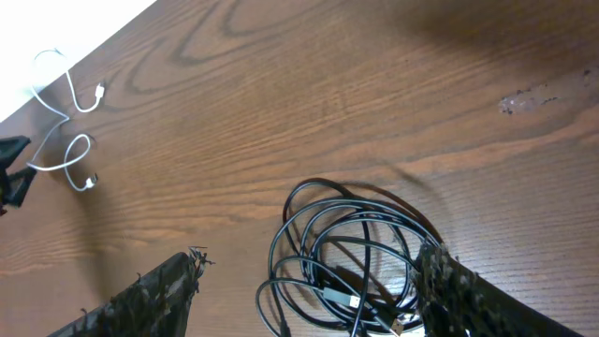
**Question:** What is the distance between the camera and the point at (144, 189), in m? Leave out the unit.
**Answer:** 0.458

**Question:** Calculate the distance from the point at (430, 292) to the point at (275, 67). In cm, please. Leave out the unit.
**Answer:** 31.2

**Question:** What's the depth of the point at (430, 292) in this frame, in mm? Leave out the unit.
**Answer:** 84

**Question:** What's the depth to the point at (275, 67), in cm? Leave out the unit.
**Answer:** 35.1

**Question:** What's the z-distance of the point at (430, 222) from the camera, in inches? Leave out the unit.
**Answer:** 10.8

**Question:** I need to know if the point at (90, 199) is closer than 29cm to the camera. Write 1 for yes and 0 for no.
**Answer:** 0

